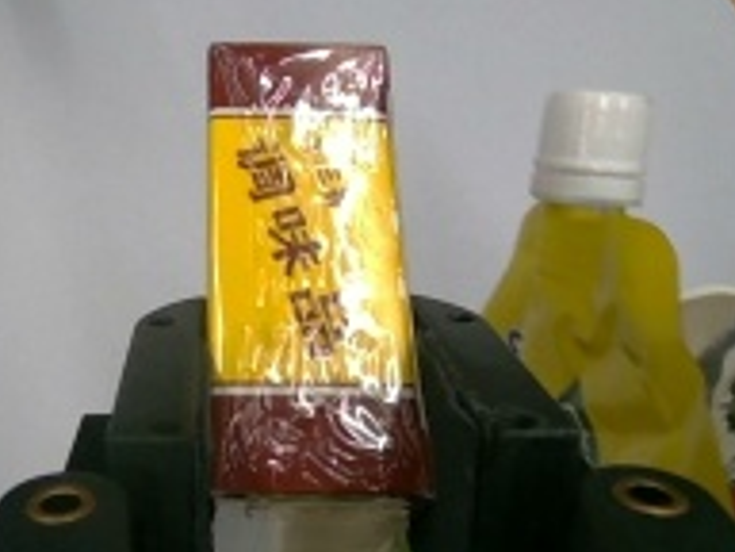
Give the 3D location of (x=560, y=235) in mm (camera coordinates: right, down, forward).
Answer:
(36, -7, 165)

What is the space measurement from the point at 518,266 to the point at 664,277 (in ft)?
0.143

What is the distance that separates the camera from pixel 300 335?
0.091 m

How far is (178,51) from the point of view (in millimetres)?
393

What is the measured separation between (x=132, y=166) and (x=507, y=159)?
175 mm

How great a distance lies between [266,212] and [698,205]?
1.192 feet

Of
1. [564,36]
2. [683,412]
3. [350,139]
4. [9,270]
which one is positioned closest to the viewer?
[350,139]

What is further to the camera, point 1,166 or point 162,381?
point 1,166

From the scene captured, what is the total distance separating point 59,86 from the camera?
370 millimetres

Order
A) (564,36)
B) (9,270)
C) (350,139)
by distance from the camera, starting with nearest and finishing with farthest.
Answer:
(350,139) < (9,270) < (564,36)

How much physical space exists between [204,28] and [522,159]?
0.164 m

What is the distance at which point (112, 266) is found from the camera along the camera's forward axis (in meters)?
0.340

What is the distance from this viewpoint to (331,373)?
0.090 m

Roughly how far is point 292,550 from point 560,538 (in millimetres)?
47

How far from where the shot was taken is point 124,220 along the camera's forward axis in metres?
0.350

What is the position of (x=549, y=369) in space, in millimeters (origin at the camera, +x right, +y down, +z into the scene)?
(34, 18, 169)

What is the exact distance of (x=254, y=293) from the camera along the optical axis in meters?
0.093

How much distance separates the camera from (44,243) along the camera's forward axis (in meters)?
0.337

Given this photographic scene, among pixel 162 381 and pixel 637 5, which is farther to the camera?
pixel 637 5

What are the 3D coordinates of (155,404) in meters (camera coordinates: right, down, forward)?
(-0.020, 0.012, 0.077)

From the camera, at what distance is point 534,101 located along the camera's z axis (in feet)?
1.398

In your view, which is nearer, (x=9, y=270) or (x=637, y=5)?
(x=9, y=270)
